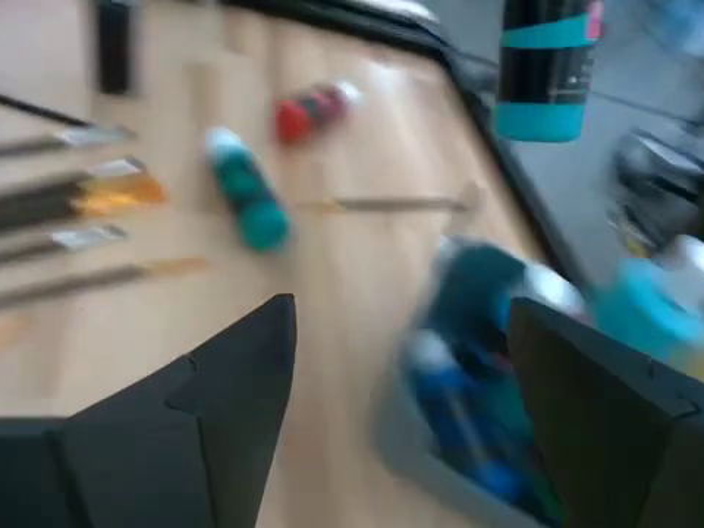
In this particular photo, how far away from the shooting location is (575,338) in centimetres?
8.1

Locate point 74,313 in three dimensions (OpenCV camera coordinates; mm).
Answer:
(-155, 27, 268)

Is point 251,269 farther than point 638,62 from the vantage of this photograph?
No

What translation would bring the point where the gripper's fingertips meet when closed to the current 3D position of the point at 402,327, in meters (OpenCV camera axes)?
(0.023, 0.027, 0.231)

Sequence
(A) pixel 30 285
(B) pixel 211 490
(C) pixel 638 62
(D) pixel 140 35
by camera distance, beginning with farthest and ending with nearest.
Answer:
(C) pixel 638 62 > (D) pixel 140 35 > (A) pixel 30 285 > (B) pixel 211 490

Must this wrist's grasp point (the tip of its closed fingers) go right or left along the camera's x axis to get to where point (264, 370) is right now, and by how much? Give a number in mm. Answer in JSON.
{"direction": "left", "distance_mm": 29}

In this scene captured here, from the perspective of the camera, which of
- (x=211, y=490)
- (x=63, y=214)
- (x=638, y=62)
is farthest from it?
(x=638, y=62)

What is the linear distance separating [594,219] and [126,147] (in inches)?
90.53

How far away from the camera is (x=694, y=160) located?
8.730 feet

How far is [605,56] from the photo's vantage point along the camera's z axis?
3839mm

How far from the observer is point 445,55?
2.088 feet

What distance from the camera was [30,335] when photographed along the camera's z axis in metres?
0.252

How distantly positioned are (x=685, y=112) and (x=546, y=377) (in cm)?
459.7

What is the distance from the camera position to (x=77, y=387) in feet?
0.801

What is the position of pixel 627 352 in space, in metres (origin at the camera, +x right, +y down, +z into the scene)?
(0.045, 0.014, 0.075)

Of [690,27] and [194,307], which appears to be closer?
[194,307]

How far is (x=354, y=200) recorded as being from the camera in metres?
0.410

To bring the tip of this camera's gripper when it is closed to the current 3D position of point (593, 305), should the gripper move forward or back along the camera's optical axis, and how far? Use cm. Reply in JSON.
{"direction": "forward", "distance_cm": 13.6}

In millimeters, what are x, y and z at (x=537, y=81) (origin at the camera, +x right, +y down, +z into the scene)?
(78, -76, 195)

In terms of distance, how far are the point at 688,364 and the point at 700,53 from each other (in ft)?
17.864

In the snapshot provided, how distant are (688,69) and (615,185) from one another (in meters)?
2.856

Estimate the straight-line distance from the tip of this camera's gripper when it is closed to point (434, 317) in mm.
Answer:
191

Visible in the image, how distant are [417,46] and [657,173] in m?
2.433

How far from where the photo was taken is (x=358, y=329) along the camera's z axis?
0.326 meters

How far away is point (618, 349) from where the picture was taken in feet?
0.250

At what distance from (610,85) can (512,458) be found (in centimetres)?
395.1

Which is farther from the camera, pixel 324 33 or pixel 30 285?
pixel 324 33
